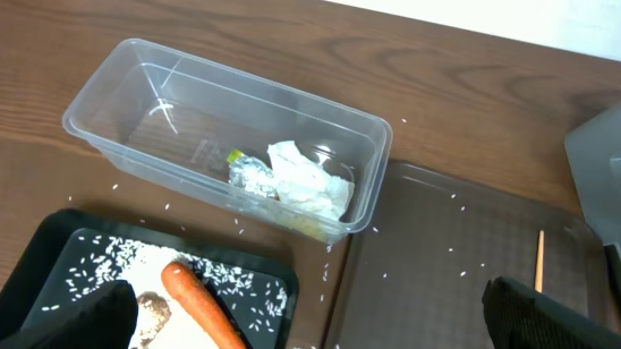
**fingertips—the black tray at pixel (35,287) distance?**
The black tray at pixel (35,287) is 0.404 m away.

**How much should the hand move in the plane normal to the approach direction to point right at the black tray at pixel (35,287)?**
The alignment correction needed for the black tray at pixel (35,287) in the gripper frame is 0.282 m to the left and 0.201 m down.

